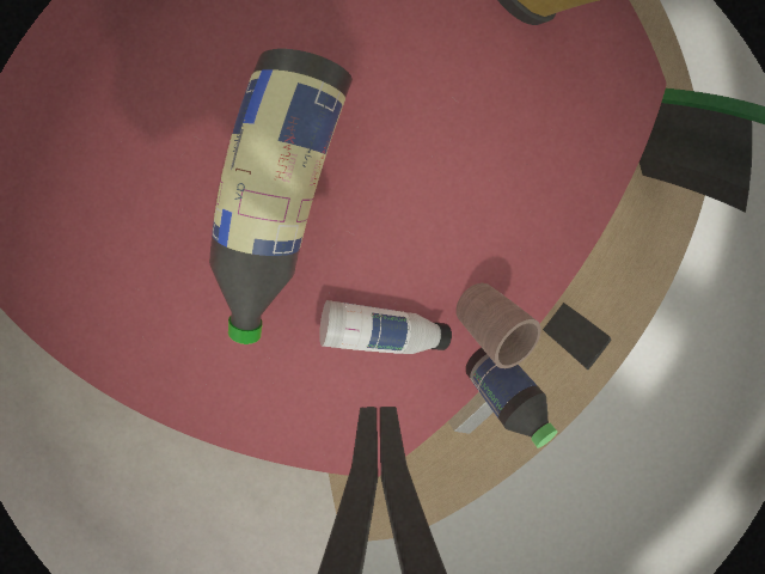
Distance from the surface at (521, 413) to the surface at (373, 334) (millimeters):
193
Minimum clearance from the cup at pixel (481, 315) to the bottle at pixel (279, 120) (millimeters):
181
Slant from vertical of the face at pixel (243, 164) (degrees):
64
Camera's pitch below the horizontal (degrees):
60
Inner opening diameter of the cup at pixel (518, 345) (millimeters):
51
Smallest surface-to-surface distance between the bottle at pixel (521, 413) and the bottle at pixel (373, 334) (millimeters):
83
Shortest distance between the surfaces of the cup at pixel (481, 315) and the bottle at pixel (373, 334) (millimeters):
19
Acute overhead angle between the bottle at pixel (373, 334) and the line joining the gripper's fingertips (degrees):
18
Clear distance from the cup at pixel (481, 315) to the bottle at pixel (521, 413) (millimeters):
47
